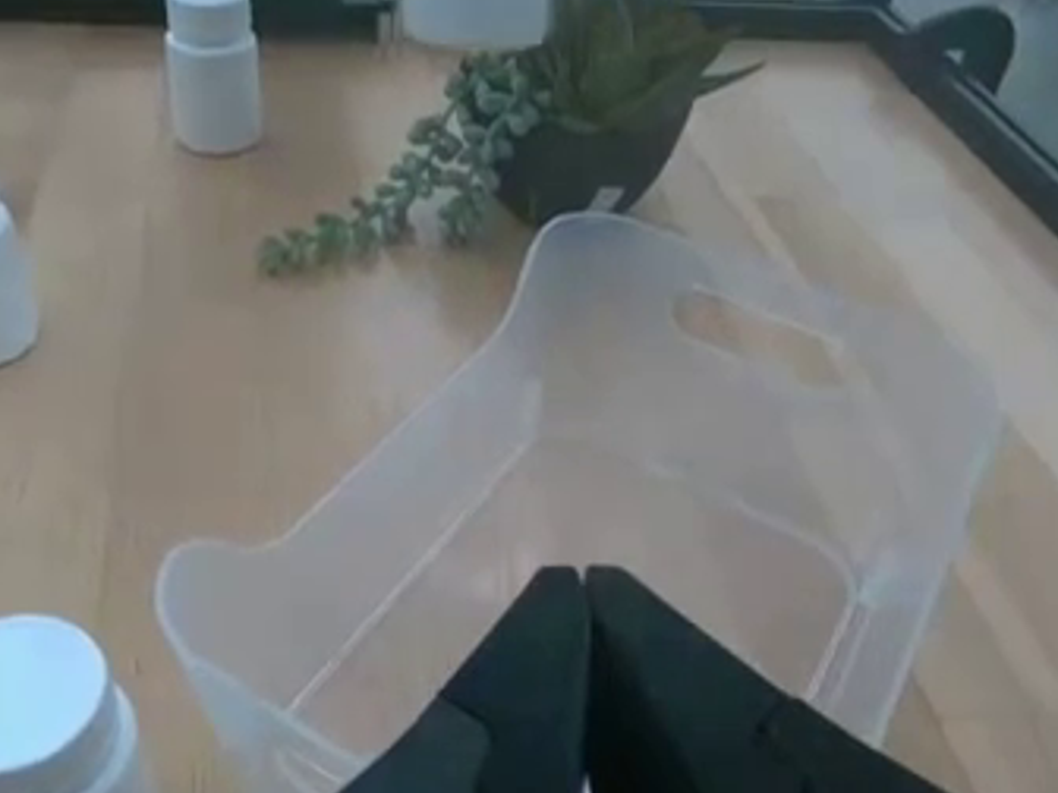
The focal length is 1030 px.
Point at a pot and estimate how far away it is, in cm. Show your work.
Location: (571, 171)
Opposite edges: (500, 180), (669, 157)
Span in the image = √((669 - 500)² + (180 - 157)²) = 171 px
Physical span ≈ 7.3 cm
Depth = focal length · physical span / span in the image = 1030 · 7.3 / 171 = 44.0 cm
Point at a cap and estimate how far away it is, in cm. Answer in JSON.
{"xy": [11, 693], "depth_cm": 19.6}
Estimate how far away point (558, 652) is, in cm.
8.3
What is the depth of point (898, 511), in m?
0.351
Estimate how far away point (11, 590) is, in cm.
29.6
